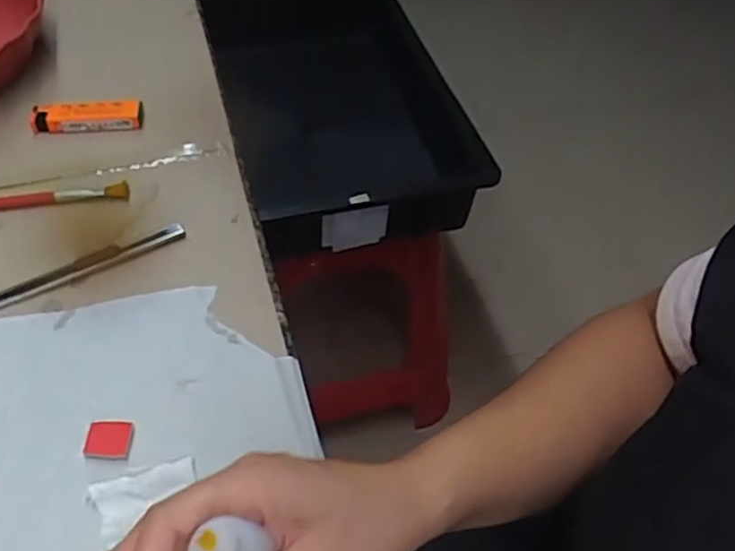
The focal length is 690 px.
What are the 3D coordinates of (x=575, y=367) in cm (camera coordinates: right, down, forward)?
(10.6, 4.7, 36.6)

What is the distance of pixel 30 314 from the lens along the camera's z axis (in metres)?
0.391

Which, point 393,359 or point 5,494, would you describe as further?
point 393,359

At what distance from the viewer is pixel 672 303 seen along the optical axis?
0.367 meters

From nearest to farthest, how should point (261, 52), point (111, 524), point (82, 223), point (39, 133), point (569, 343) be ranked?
point (111, 524) < point (569, 343) < point (82, 223) < point (39, 133) < point (261, 52)

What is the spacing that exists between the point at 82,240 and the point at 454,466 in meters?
0.283

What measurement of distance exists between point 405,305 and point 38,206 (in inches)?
28.61

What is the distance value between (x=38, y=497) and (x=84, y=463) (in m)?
0.026

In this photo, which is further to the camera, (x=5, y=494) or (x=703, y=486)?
(x=5, y=494)

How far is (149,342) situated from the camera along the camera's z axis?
38.2 cm

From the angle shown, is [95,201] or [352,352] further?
[352,352]

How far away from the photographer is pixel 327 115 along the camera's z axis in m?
1.014

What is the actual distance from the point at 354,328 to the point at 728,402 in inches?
32.45

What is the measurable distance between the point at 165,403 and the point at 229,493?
12.1cm

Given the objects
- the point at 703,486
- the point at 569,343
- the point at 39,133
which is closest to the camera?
the point at 703,486

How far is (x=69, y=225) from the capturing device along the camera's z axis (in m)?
0.443

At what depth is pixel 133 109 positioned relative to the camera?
0.502 meters

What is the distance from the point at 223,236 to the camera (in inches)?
17.37

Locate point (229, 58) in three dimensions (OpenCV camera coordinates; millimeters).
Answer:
(-199, -314, 986)

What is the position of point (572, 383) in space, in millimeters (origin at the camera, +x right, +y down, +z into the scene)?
(102, 54, 357)

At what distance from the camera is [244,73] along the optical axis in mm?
984

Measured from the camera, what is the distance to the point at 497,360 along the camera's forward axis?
1262mm

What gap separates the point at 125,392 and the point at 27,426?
2.07 inches
